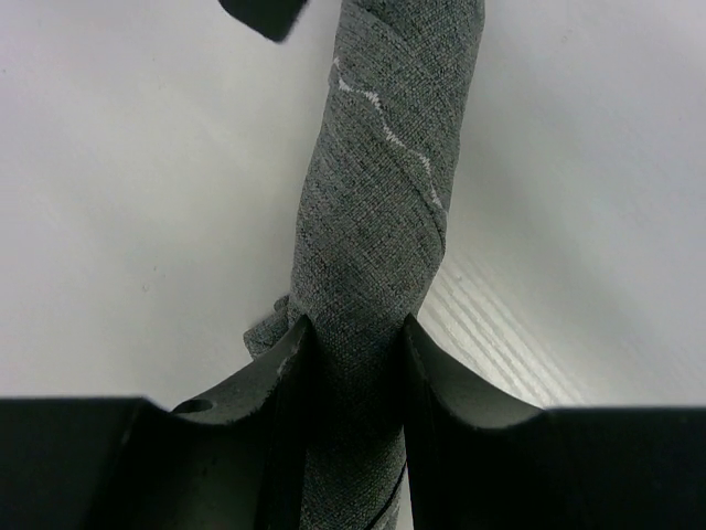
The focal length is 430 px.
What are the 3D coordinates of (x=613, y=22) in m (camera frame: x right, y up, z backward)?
(0.099, 0.095, -0.167)

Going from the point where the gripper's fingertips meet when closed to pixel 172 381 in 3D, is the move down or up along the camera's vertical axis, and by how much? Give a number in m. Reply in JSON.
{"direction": "down", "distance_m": 0.023}

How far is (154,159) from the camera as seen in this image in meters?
0.163

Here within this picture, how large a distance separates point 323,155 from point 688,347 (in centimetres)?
15.0

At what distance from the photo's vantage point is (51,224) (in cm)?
16.2

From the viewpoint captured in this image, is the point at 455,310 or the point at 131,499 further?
the point at 455,310

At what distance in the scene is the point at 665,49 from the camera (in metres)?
0.166

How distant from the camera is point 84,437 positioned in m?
0.033

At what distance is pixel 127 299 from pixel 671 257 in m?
0.204

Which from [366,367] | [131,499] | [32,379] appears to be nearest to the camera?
[131,499]

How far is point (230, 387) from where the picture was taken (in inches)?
3.46

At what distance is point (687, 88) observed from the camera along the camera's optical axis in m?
0.165

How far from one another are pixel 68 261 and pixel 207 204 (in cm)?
5.6

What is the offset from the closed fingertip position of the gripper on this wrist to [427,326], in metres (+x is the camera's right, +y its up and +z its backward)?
(0.027, -0.003, -0.010)

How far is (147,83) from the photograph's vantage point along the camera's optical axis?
6.50 inches

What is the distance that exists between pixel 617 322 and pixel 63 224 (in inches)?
8.30

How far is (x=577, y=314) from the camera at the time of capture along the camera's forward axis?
15.9 cm

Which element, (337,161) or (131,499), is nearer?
(131,499)

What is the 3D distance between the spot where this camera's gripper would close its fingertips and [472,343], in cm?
4.5

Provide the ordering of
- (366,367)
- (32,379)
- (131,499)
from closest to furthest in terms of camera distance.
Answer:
(131,499) → (366,367) → (32,379)

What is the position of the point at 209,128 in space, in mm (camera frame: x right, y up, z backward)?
(-57, 53, -164)

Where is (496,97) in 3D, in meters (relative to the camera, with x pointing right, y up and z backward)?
(0.053, 0.065, -0.165)

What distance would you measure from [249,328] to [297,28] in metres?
0.117

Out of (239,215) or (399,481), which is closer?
(399,481)

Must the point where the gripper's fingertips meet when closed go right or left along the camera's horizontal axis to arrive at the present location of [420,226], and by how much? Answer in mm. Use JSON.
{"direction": "right", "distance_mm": 19}

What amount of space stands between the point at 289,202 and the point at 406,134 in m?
0.059

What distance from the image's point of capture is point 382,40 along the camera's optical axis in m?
0.122
